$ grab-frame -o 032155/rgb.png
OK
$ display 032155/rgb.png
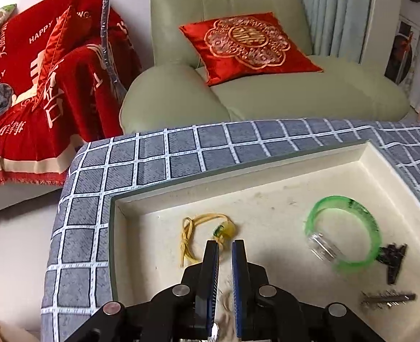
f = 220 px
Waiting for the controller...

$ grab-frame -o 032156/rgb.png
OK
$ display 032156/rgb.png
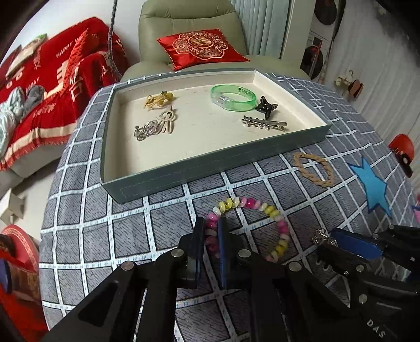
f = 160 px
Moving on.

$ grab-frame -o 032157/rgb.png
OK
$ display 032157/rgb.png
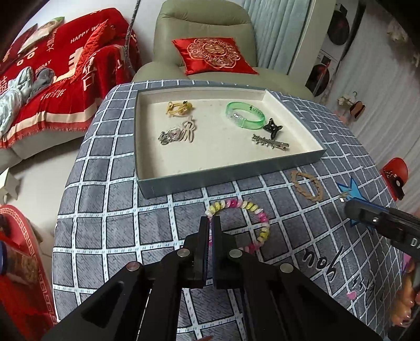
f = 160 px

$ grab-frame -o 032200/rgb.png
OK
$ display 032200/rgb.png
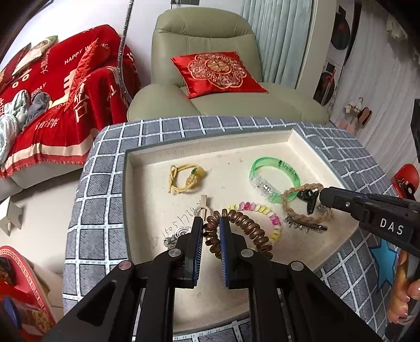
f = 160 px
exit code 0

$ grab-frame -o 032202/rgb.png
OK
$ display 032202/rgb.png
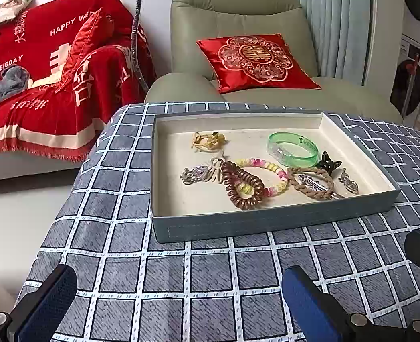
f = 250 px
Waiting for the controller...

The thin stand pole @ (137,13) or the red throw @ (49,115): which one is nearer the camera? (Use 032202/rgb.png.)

the thin stand pole

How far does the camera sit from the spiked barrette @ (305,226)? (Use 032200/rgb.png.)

17.2 cm

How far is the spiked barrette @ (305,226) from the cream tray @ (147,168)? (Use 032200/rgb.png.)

22.2 cm

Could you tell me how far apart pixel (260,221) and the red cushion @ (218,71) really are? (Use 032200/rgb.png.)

76.5 cm

